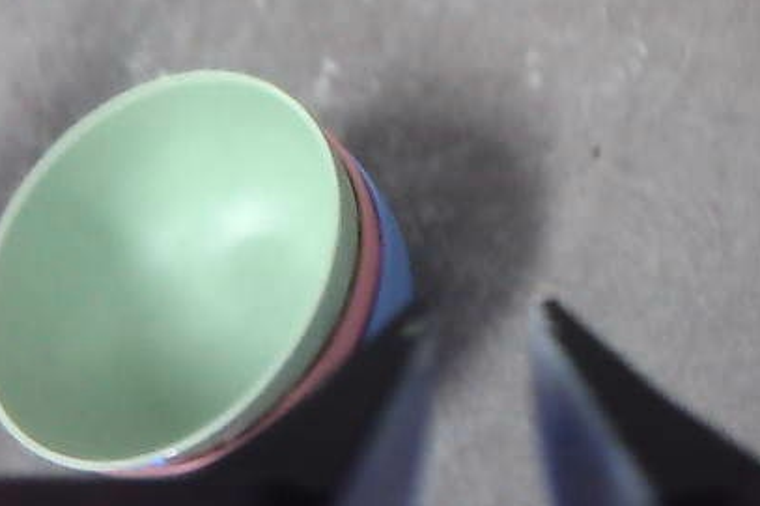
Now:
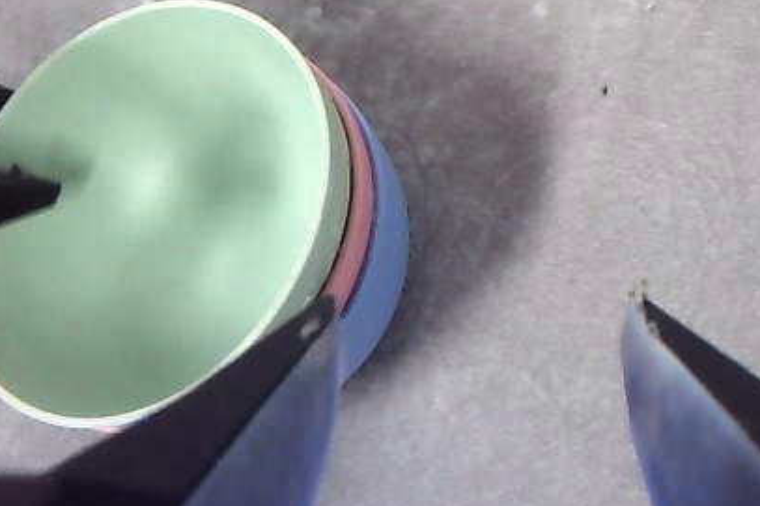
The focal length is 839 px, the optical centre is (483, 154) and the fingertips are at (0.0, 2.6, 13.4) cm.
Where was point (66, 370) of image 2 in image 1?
[83, 419]
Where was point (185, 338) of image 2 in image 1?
[196, 387]
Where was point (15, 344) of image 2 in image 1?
[36, 391]
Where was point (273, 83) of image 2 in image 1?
[287, 148]
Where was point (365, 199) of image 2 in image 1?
[371, 255]
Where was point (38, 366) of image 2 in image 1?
[56, 412]
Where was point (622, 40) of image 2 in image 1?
[612, 106]
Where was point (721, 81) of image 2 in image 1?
[705, 142]
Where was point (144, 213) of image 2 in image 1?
[159, 272]
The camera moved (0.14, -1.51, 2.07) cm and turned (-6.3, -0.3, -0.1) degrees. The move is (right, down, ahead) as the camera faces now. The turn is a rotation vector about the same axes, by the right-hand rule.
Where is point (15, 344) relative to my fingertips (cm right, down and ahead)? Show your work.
Match in image 1: (36, 391)
Lens distortion: small
Without the rotation = (36, 391) rotated by (6.3, 0.3, 0.1) degrees = (52, 293)
Shift in y = 293 − 344 = -51 px
Pixels from centre = 293 − 154 = 139 px
Depth = (focal length × move down − pixels from centre × move ahead) / shift = (839 × (-1.51) − 139 × 2.07) / (-51) = (-1266.89 − 287.73) / (-51) = -1554.62 / (-51) = 30.5 cm
Right of the camera ≈ -16.8 cm
Down from the camera ≈ 6.9 cm
Offset = (right, down, depth) − fingertips = (-16.8, 6.9, 30.5) − (0.0, 2.6, 13.4) = (-16.8, 4.3, 17.1) cm
Between the fingers? no
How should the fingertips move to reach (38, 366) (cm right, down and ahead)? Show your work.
Match in image 1: (56, 412)
Lens distortion: small
Without the rotation = (56, 412) rotated by (6.3, 0.3, 0.1) degrees = (73, 313)
Shift in y = 313 − 366 = -53 px
Pixels from centre = 313 − 154 = 159 px
Depth = (focal length × move down − pixels from centre × move ahead) / shift = (839 × (-1.51) − 159 × 2.07) / (-53) = (-1266.89 − 329.13) / (-53) = -1596.02 / (-53) = 30.1 cm
Right of the camera = (x − centre x) × depth / focal length = (38 − 483) × 30.1 / 839 = -16.0 cm
Down from the camera = (y − centre y) × depth / focal length = (366 − 154) × 30.1 / 839 = 7.6 cm
Offset = (right, down, depth) − fingertips = (-16.0, 7.6, 30.1) − (0.0, 2.6, 13.4) = (-16.0, 5.0, 16.7) cm
Between the fingers? no
